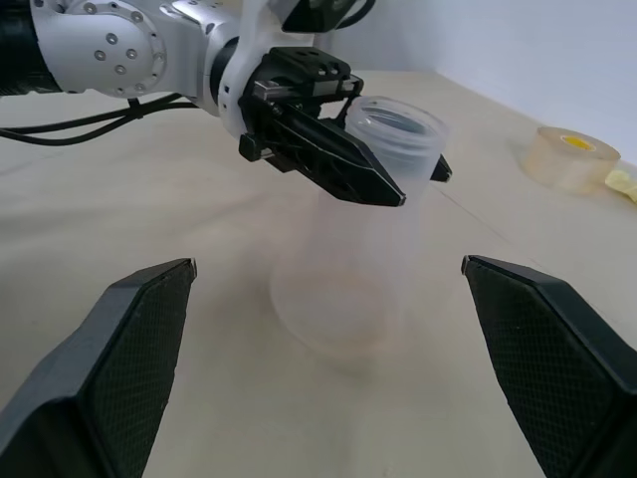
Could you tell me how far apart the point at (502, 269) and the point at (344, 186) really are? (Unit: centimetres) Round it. approximately 10 cm
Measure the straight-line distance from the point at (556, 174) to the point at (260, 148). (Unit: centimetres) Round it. approximately 42 cm
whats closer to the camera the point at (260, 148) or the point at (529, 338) the point at (529, 338)
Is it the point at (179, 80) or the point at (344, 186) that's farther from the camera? the point at (179, 80)
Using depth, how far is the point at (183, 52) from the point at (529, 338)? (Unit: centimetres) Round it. approximately 23 cm
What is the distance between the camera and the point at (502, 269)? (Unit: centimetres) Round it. approximately 9 cm
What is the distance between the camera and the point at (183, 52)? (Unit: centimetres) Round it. approximately 23 cm
